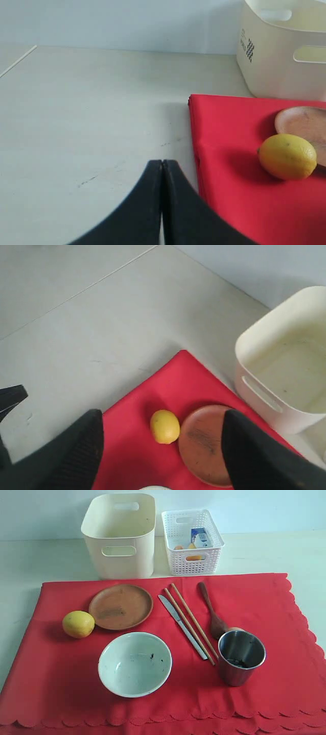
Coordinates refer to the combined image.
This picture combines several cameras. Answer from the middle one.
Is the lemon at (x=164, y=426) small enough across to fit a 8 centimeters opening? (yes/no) Yes.
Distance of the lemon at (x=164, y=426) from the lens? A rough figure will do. Roughly 47 centimeters.
